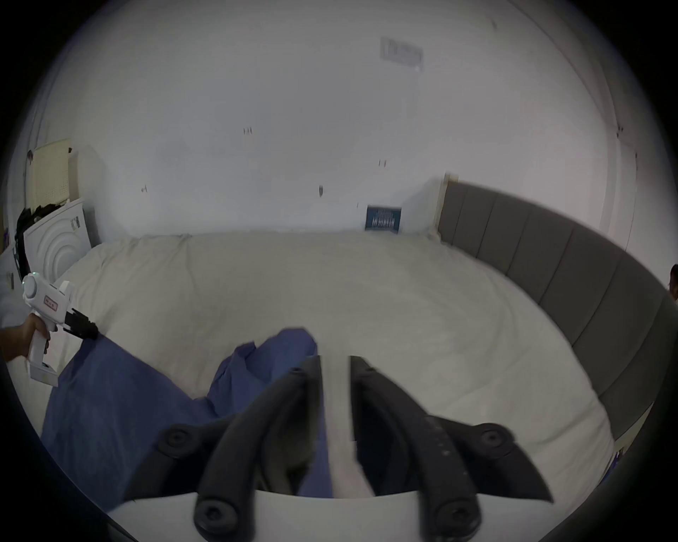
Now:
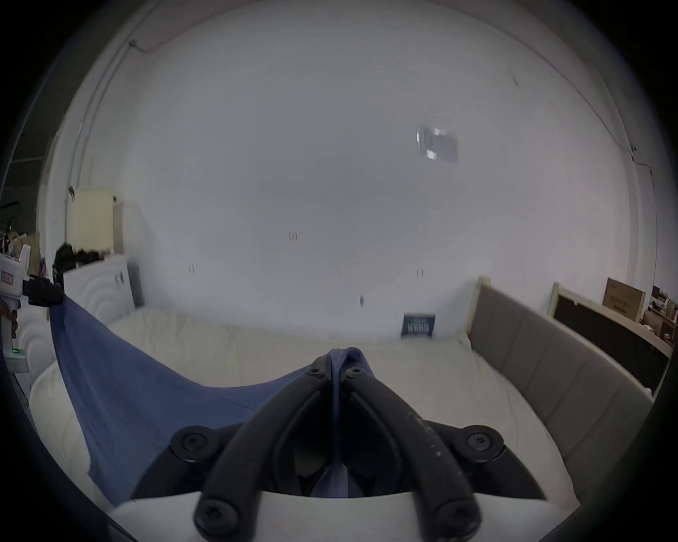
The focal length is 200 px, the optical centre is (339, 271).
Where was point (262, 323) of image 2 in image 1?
[216, 230]
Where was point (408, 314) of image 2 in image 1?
[371, 207]
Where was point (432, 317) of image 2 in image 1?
[398, 210]
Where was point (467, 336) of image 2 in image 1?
[435, 230]
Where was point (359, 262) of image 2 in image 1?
[317, 149]
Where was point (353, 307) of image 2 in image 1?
[312, 198]
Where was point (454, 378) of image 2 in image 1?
[427, 261]
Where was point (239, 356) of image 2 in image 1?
[188, 254]
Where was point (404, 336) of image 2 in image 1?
[368, 228]
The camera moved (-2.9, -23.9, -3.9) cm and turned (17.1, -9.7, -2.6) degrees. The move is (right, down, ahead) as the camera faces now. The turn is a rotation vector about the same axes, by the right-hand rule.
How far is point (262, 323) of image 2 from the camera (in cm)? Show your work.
Match in image 1: (216, 230)
Lens distortion: too large to triangulate
Estimated depth: about 102.7 cm
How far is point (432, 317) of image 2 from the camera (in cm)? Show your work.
Match in image 1: (398, 210)
Lens distortion: too large to triangulate
Estimated depth: about 96.8 cm
